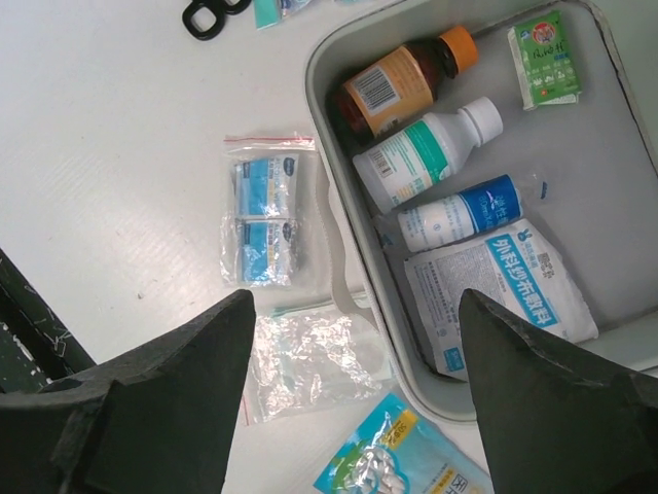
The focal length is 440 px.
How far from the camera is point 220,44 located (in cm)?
36.2

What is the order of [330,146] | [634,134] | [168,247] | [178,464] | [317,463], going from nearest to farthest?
[178,464] → [330,146] → [634,134] → [317,463] → [168,247]

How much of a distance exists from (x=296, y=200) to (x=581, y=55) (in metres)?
0.233

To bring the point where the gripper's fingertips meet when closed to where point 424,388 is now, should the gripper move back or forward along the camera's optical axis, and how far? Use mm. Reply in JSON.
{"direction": "forward", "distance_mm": 122}

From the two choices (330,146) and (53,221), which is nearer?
(330,146)

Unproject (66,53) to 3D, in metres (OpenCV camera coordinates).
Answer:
(-0.221, -0.164, 0.388)

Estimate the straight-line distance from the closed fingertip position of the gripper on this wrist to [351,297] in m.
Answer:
0.137

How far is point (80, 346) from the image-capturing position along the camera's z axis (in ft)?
1.297

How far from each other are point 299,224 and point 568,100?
0.212 m

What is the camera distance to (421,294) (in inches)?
12.29

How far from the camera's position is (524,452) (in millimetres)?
89

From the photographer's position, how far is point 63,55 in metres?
0.388

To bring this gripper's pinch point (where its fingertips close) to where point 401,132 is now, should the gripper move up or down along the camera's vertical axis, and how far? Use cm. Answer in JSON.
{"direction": "up", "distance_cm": 9.4}

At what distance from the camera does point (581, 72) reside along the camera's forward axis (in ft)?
0.989

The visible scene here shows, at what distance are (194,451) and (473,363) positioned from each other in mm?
79

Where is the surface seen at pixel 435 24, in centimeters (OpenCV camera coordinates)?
(7.0, -14.5, 28.2)

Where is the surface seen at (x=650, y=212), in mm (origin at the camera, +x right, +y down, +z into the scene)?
(228, -24, 295)

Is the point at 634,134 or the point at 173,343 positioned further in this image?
the point at 634,134

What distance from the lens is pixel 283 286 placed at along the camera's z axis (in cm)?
35.3

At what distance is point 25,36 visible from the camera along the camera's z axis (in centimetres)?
39.5

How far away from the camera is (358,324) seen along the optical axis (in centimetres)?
33.9

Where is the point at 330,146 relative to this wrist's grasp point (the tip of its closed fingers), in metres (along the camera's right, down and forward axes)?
(-0.008, -0.077, 0.116)

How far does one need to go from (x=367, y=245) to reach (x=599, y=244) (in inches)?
6.90

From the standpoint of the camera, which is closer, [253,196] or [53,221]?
[253,196]

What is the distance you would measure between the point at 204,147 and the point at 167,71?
0.232 feet

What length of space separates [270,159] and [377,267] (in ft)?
0.439

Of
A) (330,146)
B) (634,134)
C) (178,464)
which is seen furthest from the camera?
(634,134)
